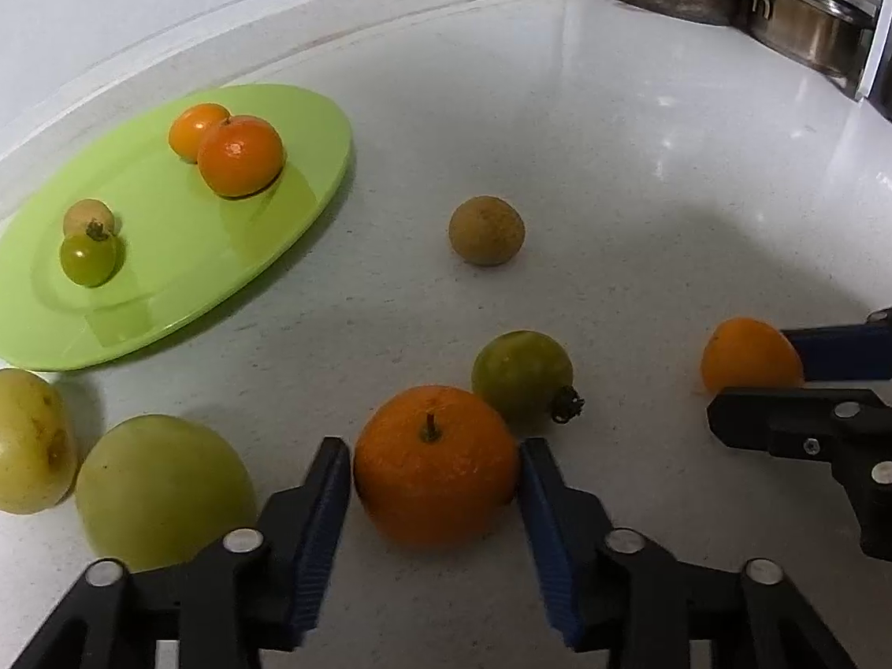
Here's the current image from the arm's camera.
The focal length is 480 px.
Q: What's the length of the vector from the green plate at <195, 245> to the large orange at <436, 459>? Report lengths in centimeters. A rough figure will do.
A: Approximately 16 cm.
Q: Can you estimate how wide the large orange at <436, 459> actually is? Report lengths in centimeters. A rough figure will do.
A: Approximately 4 cm.
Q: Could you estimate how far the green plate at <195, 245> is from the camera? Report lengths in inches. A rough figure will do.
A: Approximately 8 in.
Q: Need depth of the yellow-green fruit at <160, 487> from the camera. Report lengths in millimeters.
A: Approximately 93 mm.
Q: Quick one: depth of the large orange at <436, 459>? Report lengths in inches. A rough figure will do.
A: Approximately 4 in.
